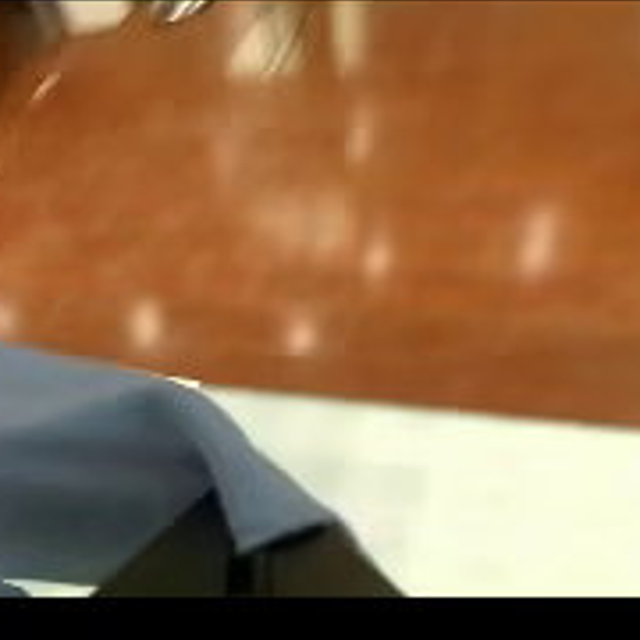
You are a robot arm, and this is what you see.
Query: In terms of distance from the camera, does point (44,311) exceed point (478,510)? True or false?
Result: True
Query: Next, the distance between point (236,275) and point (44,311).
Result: 242 millimetres
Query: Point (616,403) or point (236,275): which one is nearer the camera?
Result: Point (616,403)
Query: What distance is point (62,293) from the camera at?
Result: 991 millimetres
